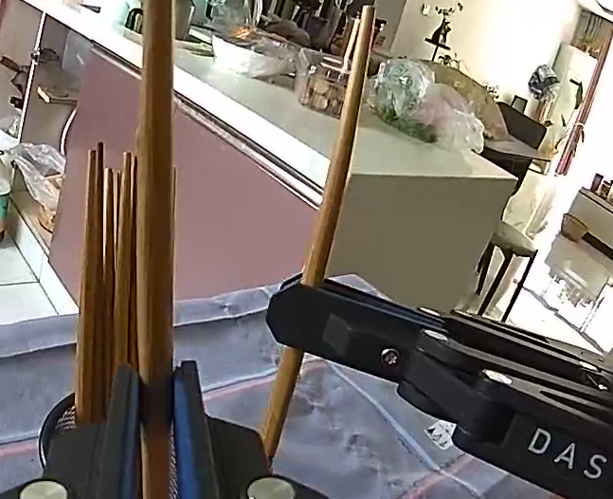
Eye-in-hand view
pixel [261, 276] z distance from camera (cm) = 91.8
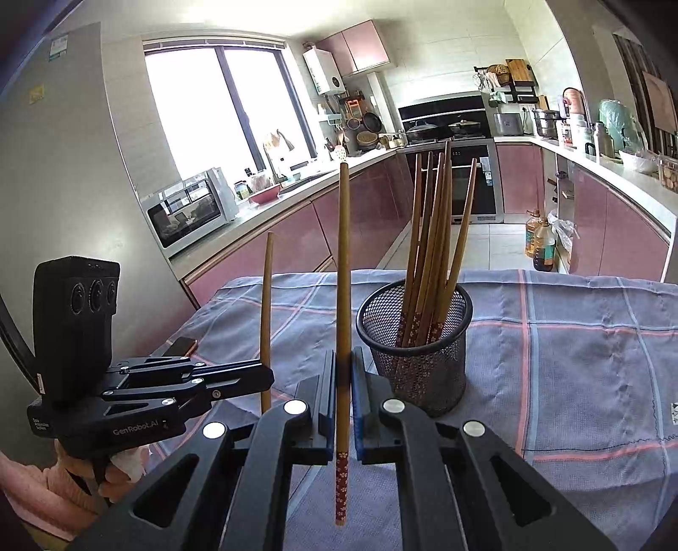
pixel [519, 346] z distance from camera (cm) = 21.8
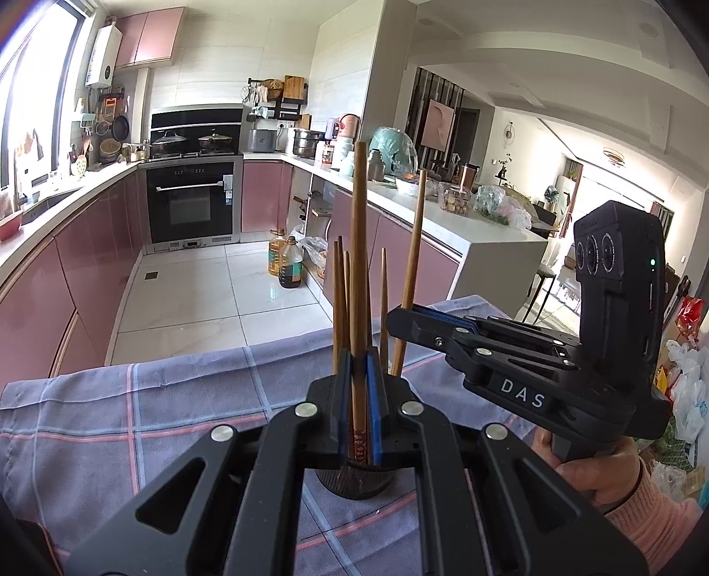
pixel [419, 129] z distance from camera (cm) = 313.9
